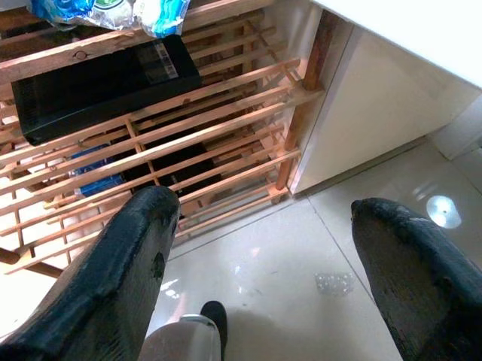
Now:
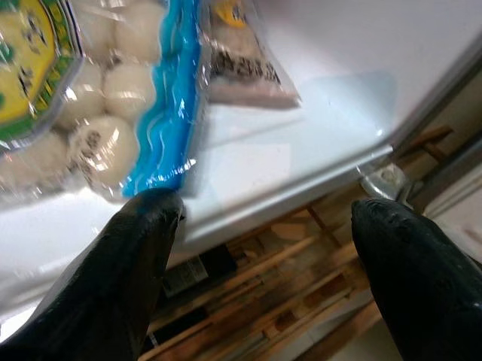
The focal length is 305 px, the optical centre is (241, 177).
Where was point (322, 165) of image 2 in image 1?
out of view
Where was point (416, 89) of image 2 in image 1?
out of view
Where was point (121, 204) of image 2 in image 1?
out of view
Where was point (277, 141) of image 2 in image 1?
out of view
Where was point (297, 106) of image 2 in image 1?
out of view
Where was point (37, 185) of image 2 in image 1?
out of view
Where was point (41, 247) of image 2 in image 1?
out of view
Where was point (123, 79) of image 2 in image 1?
out of view
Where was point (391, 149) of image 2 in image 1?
out of view
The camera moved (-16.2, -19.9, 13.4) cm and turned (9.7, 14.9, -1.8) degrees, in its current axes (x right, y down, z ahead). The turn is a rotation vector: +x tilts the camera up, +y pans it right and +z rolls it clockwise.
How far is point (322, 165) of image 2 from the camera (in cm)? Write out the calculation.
Match in image 1: out of view, so can't triangulate
Estimated depth ≈ 15.2 cm
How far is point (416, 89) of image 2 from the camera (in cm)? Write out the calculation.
Match in image 1: out of view, so can't triangulate
Estimated depth ≈ 15.0 cm
